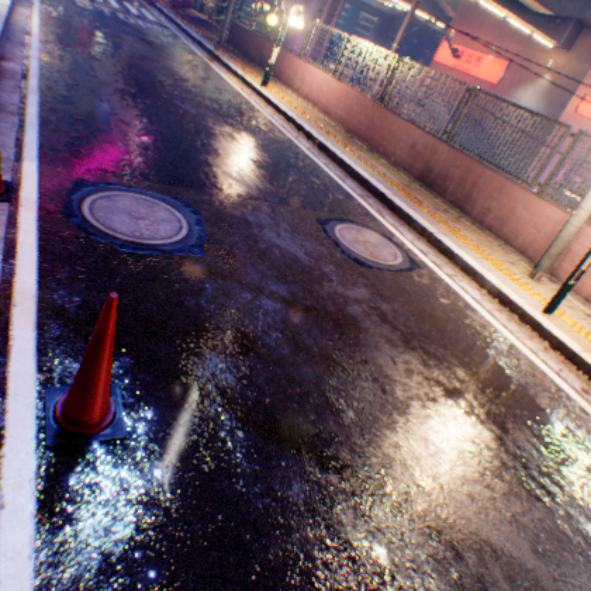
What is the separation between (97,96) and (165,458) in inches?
271

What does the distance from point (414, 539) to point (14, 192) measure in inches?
169

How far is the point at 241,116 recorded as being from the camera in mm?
9995

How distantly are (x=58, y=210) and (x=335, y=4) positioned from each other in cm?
1769

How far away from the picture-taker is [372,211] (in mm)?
7732

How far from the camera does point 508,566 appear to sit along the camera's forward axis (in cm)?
292

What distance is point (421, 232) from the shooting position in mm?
7480

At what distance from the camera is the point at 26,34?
8.81 m

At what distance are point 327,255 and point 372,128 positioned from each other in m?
7.22

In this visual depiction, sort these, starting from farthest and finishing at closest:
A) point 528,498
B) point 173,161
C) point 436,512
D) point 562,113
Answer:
1. point 562,113
2. point 173,161
3. point 528,498
4. point 436,512

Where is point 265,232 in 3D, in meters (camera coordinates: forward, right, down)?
(5.43, -0.37, -0.79)

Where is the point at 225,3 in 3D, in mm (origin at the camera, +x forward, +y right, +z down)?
(27412, -4526, -19076)

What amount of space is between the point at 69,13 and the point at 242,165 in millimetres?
10284

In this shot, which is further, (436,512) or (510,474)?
(510,474)

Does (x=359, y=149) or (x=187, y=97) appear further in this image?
(x=359, y=149)

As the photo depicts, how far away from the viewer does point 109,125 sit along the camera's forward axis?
6382 millimetres

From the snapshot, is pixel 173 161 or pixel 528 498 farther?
pixel 173 161

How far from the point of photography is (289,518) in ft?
8.55

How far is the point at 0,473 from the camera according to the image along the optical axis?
87.4 inches

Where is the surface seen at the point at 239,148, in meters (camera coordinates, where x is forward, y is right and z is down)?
(7.88, -1.00, -2.69)

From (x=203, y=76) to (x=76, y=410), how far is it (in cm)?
1206

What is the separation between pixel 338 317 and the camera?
449 centimetres

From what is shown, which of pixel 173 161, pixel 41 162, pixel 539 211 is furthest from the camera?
pixel 539 211
